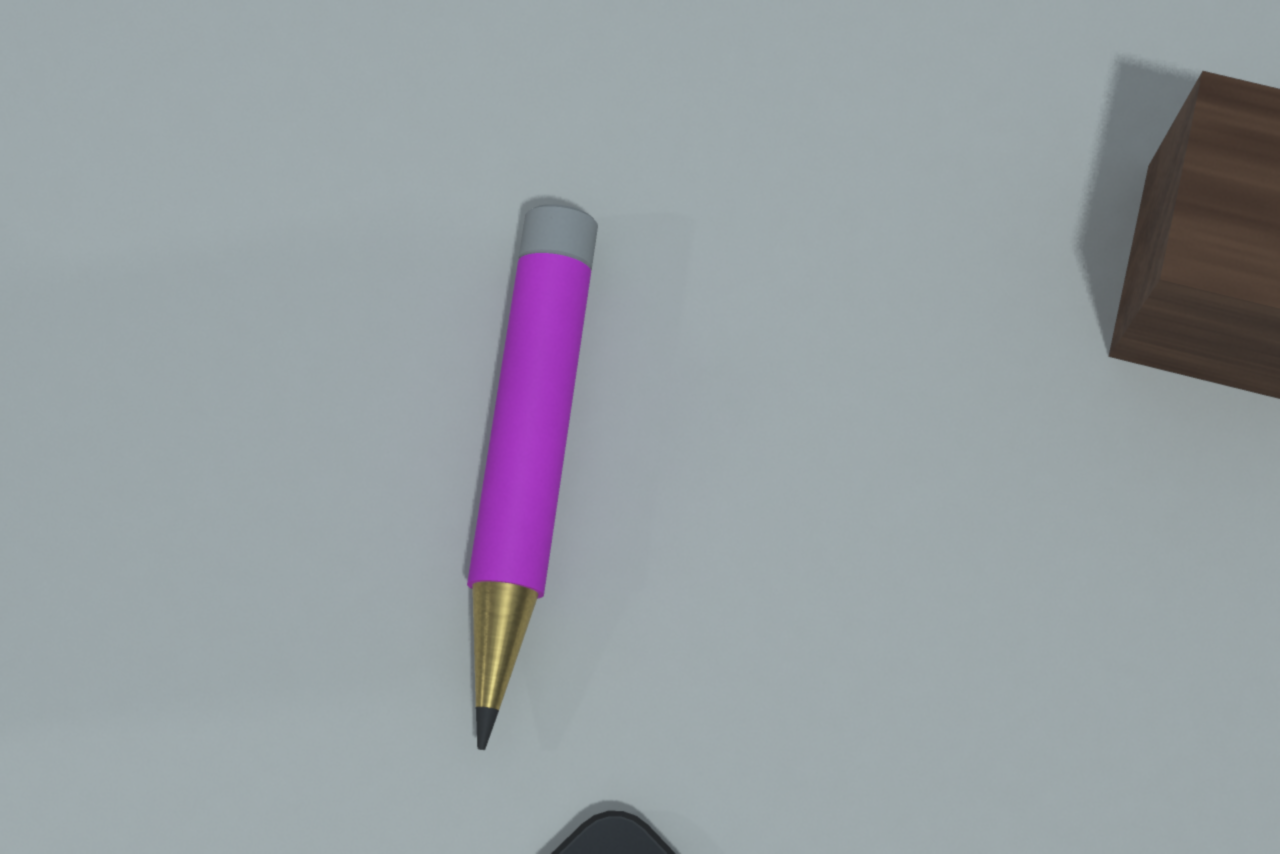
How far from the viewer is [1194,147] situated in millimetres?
483

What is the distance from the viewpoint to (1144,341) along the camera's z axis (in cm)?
51.0

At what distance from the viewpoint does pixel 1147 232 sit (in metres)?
0.51

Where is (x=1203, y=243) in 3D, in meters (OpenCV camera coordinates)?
(0.129, -0.042, 0.476)

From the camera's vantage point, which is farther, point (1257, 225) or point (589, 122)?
point (589, 122)

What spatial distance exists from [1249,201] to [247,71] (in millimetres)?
257

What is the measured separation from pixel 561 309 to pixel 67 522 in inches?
5.21

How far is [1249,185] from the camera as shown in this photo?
48.1cm

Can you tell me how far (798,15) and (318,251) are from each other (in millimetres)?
142

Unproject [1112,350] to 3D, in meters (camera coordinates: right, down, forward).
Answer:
(0.118, -0.019, 0.521)

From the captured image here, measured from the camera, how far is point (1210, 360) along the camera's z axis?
51.1 centimetres

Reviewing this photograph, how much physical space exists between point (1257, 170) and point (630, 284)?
155 mm

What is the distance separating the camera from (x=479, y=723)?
19.19 inches

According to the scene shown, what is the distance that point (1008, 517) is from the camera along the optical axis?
51.3 cm

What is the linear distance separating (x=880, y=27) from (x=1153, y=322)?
11.4cm

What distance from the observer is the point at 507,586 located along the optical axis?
491mm

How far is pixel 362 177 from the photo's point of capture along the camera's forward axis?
1.771ft

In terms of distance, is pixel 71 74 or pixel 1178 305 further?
pixel 71 74

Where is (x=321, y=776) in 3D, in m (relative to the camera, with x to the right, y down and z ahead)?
(-0.076, 0.083, 0.495)

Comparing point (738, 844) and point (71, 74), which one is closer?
point (738, 844)

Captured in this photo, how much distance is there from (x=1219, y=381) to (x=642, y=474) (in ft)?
0.48
